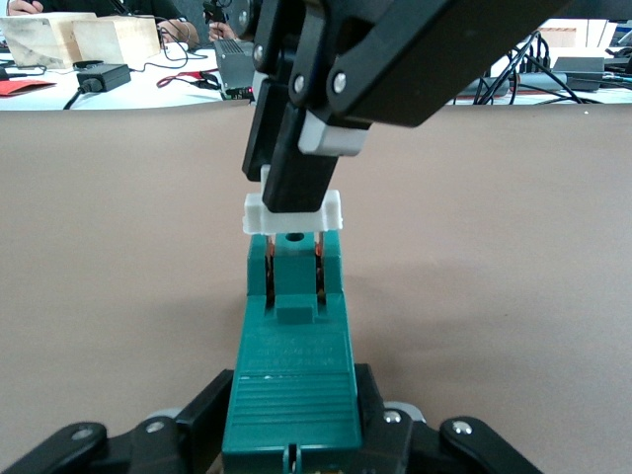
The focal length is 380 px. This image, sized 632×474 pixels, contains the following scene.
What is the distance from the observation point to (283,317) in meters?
0.146

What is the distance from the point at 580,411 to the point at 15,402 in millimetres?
226

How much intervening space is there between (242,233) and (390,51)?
189mm

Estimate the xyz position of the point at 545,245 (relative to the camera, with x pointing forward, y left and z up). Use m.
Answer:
(0.249, -0.148, -0.003)

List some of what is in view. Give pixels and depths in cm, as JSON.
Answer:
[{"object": "green block", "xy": [293, 395], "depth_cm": 12.0}]

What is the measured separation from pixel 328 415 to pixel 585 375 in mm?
123

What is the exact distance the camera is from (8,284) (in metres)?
0.215

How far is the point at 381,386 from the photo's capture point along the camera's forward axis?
0.527ft

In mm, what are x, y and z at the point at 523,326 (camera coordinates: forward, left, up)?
(189, -102, -42)

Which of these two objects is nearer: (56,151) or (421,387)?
(421,387)

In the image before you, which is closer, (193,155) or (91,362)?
(91,362)

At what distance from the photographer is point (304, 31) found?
10.9 cm

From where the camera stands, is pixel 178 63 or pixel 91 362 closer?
pixel 91 362

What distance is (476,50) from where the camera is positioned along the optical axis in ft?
0.300

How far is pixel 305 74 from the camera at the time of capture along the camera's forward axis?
11.0cm

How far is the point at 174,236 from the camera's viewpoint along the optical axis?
0.845 feet

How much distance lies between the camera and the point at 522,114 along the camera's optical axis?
509 millimetres

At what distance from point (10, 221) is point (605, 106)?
71.4cm
